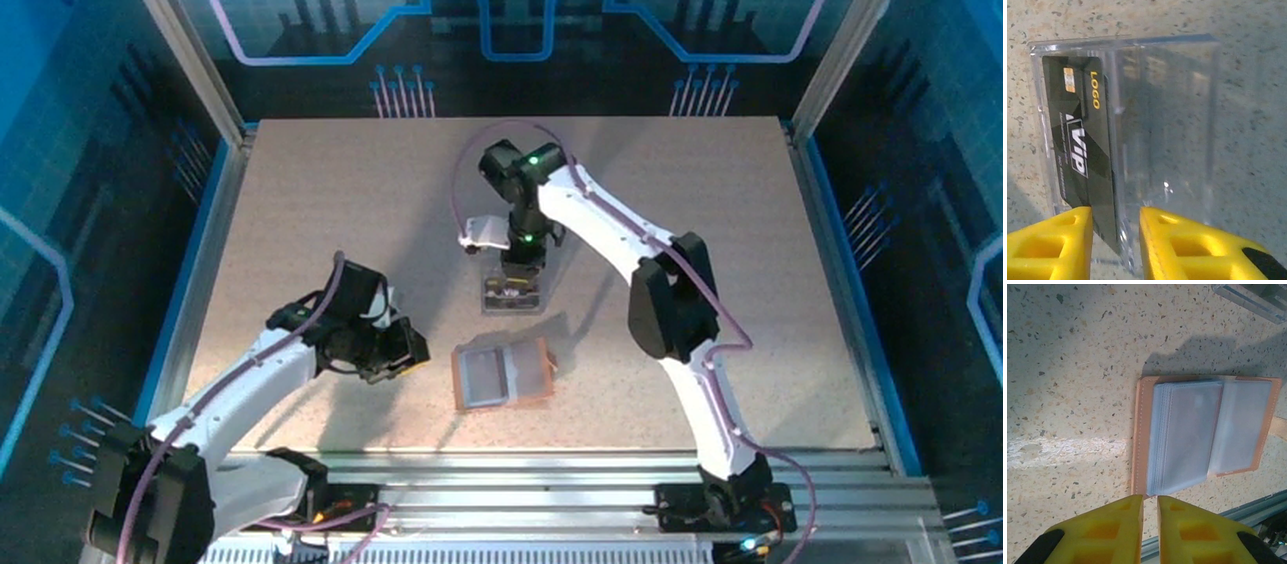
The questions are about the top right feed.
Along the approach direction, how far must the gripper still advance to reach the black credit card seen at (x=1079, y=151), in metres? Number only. 0.044
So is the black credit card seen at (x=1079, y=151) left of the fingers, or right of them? left
